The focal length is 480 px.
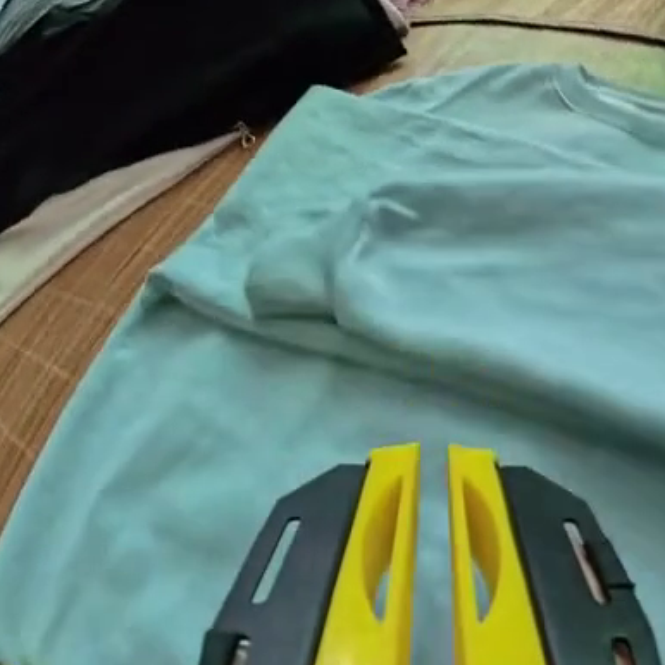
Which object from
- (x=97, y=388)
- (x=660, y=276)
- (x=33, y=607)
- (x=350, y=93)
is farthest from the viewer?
(x=350, y=93)

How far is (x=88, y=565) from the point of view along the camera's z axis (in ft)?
0.875

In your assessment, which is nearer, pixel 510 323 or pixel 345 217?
pixel 510 323

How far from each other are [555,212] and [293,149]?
24.3 centimetres

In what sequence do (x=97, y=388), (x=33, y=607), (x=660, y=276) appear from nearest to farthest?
(x=660, y=276) → (x=33, y=607) → (x=97, y=388)

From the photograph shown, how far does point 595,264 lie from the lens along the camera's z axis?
243mm

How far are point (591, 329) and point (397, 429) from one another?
0.363ft

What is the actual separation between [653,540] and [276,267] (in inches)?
9.95

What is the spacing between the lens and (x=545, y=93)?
14.93 inches

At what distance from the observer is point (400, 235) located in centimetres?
30.9

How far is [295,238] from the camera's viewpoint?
31.4 centimetres

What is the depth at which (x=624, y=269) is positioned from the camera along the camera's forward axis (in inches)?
8.98

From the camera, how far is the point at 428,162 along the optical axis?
36.6 cm

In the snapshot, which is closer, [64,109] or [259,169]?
[259,169]

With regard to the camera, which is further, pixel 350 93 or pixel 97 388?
pixel 350 93

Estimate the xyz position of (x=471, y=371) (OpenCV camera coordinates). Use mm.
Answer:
(67, 17, 226)

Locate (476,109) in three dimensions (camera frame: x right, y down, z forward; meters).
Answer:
(0.114, -0.200, 0.397)

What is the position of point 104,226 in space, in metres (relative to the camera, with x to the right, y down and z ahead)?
(-0.261, -0.131, 0.537)

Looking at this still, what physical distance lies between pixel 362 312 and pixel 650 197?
176 millimetres

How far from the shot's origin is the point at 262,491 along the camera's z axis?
25.0cm

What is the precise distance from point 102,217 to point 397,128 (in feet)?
1.122

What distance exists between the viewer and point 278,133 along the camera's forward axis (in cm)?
44.0

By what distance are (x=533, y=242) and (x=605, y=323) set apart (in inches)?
3.01
